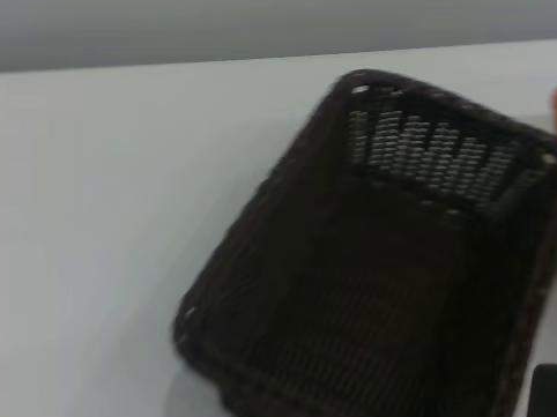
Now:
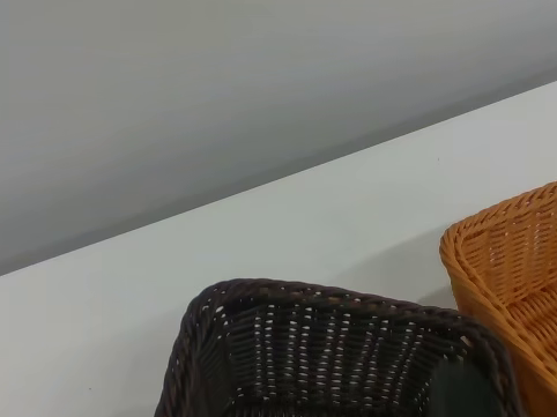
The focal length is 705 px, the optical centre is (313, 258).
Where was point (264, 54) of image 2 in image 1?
out of view
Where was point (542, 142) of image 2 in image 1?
out of view
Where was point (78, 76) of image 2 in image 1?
out of view
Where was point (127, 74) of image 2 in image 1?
out of view
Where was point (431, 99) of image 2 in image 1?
out of view
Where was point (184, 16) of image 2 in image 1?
out of view
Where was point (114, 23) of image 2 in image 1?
out of view
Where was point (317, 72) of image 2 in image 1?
out of view
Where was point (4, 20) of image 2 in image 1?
out of view
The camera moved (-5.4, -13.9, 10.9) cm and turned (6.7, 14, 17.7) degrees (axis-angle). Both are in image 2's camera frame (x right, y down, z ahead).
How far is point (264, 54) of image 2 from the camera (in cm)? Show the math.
In image 1: out of view, so can't triangulate
Estimated depth: about 67.8 cm
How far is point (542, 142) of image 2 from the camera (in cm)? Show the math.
In image 1: out of view, so can't triangulate
Estimated depth: about 79.0 cm
